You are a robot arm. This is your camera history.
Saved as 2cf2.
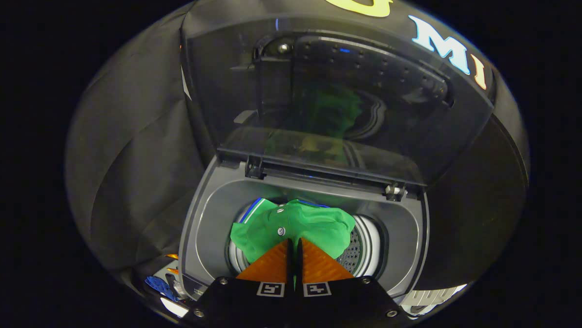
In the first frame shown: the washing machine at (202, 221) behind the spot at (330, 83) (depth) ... 0.066 metres.
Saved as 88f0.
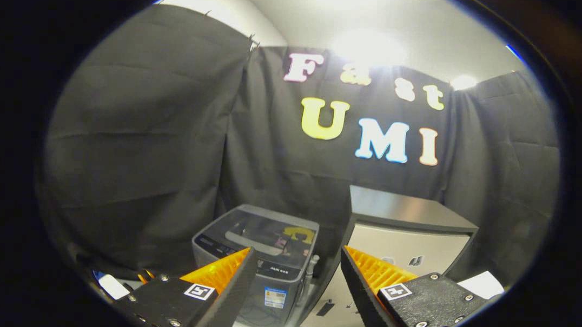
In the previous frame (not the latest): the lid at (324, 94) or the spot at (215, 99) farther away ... The spot at (215, 99).
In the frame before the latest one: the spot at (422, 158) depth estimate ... 0.162 metres.
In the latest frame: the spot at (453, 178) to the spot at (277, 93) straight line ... 0.757 metres.
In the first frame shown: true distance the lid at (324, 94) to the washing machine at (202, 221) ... 0.237 metres.
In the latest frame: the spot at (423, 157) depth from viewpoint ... 0.515 metres.
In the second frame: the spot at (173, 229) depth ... 0.501 metres.
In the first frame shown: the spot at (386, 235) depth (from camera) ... 0.224 metres.
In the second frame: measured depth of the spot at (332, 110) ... 0.570 metres.
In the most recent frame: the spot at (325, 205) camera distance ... 0.546 metres.
